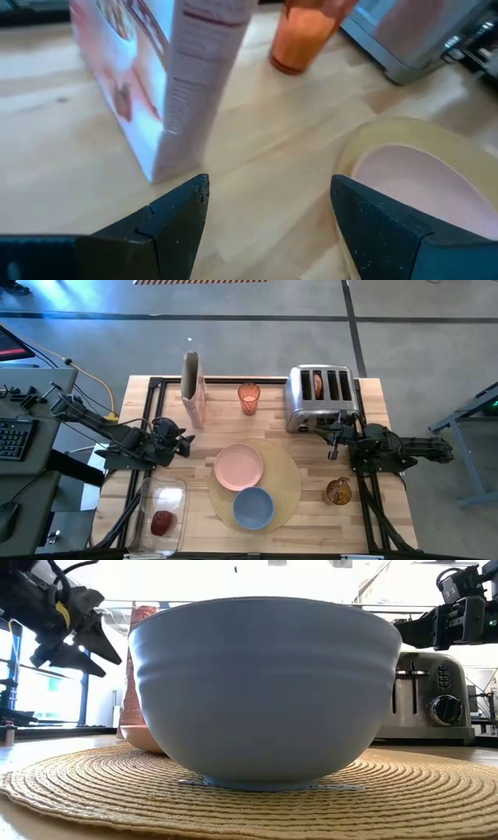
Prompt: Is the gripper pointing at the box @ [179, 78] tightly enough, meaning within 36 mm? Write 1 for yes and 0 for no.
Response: 0

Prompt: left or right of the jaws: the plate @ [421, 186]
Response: right

